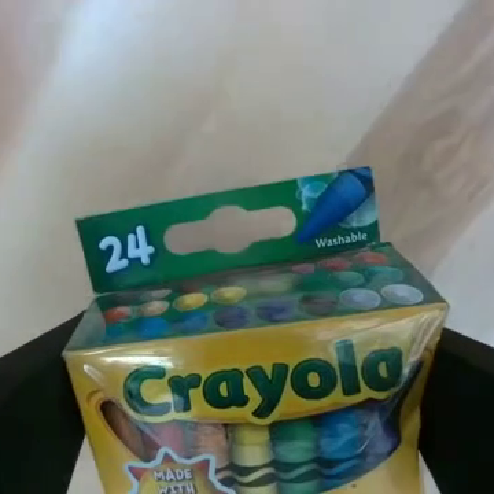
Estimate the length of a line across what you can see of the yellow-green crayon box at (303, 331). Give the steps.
Physical span ~ 6.8 cm
Endpoints: (76, 331), (439, 331)
Span in pixels = 439 - 76 = 363 px
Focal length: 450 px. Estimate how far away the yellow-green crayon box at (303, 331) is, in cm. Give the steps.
Depth = focal length * physical span / span in pixels = 450 * 6.8 / 363 = 8.4 cm
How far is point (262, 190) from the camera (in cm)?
10.5
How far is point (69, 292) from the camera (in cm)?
14.7
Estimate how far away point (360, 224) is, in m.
0.11
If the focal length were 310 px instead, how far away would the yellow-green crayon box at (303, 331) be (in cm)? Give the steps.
Depth = focal length * physical span / span in pixels = 310 * 6.8 / 363 = 5.8 cm
